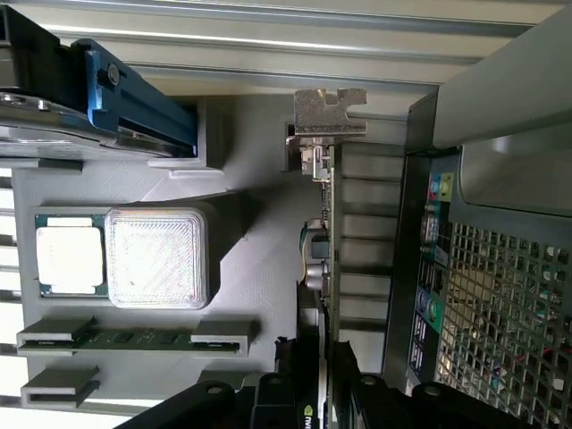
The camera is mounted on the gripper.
If you ran a tape measure from the lens to each object, which of the gpu or the processor chip located at column 68, row 259 would give the larger reading?
Answer: The processor chip
Swinging the camera right or left would put the white square block located at column 159, row 257 closer to the centre of view. Which is it?
Answer: Left
In this photo, which way should my eyes move to go from the white square block located at column 159, row 257 to the gpu, right or left?
Answer: Right
If someone looked at this image through the back of the sheet, on which side of the gpu would they see the processor chip located at column 68, row 259, left or right?
Answer: Right
Which direction should the white square block located at column 159, row 257 be pushed, toward the camera or away from the camera, so it ends up the same distance from the lens as the processor chip located at column 68, row 259?
Answer: Away from the camera
